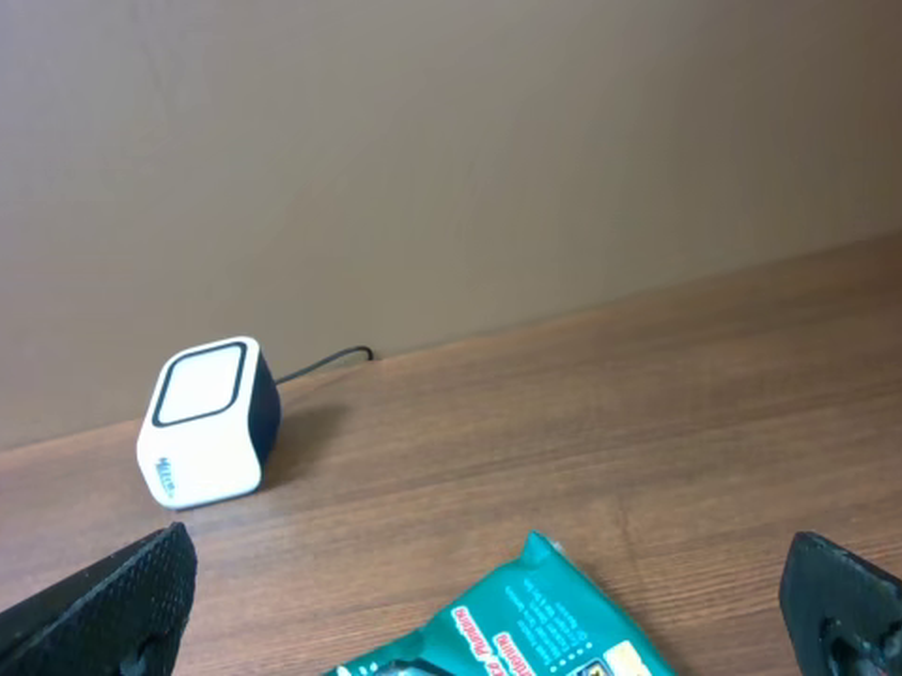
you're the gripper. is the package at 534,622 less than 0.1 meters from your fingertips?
no

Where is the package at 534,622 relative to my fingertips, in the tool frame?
right 0.020 meters, down 0.156 meters, forward 0.120 meters

